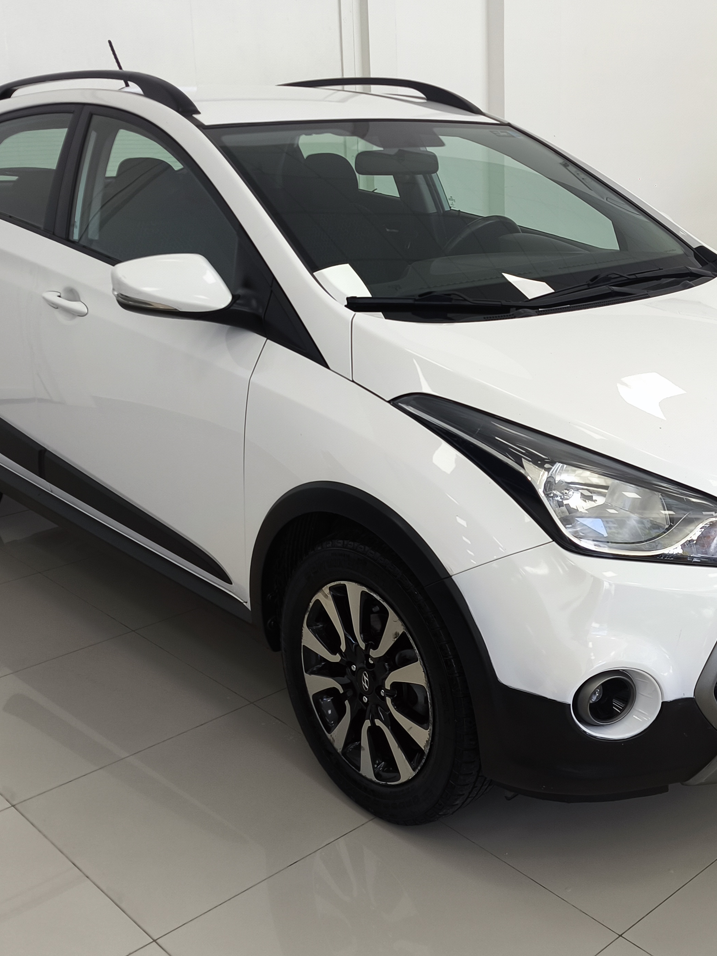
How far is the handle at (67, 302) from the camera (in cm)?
297.4
